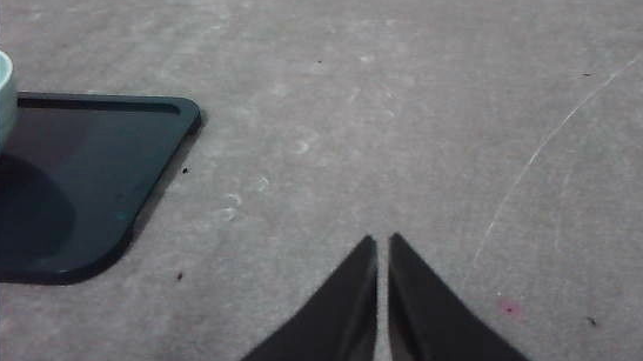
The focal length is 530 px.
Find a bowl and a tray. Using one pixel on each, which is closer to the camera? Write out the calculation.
Bowl: at (6, 94), depth ≈ 29.0 cm
Tray: at (84, 159), depth ≈ 32.8 cm
Comparison: 29.0 < 32.8
Closer: bowl
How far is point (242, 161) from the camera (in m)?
0.335
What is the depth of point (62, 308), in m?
0.241
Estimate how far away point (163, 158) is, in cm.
32.8
